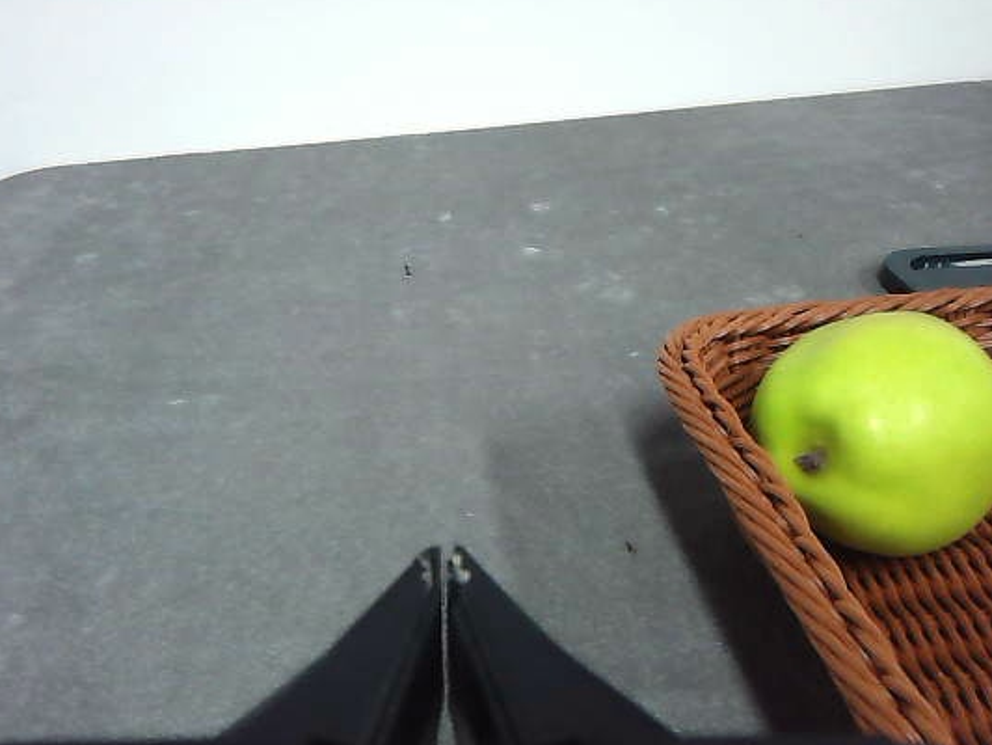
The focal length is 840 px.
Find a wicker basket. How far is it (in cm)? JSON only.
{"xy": [920, 637], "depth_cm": 24.4}
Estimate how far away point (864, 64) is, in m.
0.741
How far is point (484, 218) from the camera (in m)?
0.568
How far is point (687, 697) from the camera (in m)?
0.249
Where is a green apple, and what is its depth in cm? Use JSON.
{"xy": [883, 414], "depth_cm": 23.3}
